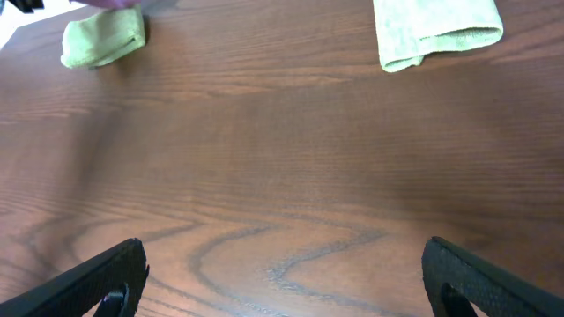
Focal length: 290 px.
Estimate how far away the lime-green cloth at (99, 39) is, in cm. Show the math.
Actual span ≈ 15.8 cm
Endpoints: (63, 51), (143, 25)
Apparent span = √((143 − 63)² + (51 − 25)²) = 84 px
Distance = focal length × actual span / apparent span = 290 × 15.8 / 84 = 54.5 cm
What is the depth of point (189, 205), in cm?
34.8
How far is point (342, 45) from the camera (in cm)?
36.9
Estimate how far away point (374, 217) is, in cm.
26.7
